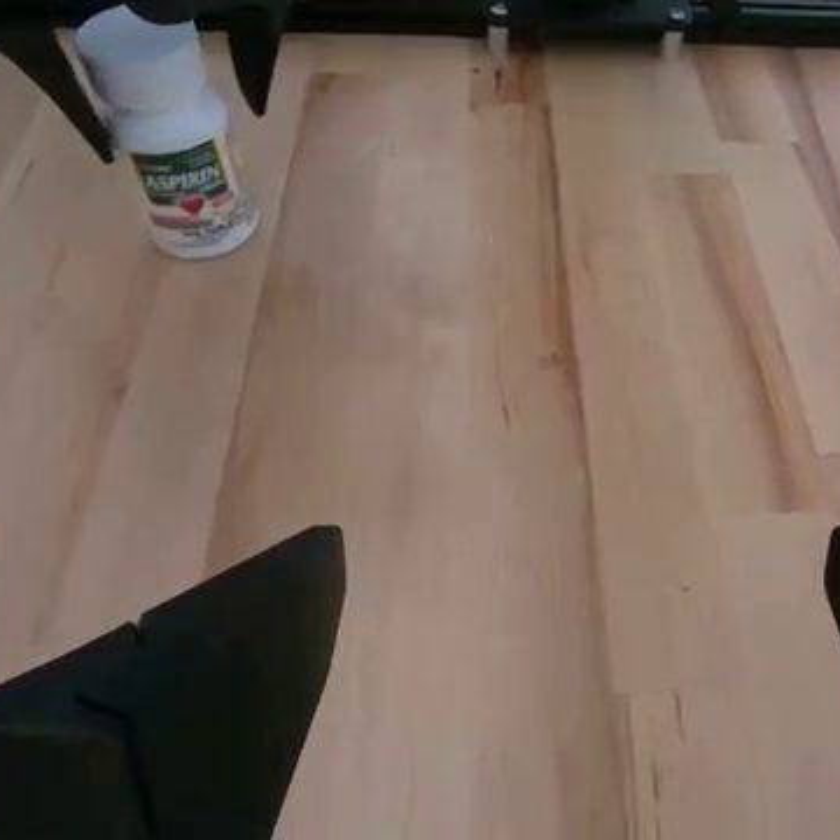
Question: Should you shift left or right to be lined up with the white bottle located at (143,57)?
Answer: For the white bottle, it's left.

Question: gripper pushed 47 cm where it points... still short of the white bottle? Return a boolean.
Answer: false

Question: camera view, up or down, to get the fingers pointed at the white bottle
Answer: It's up.

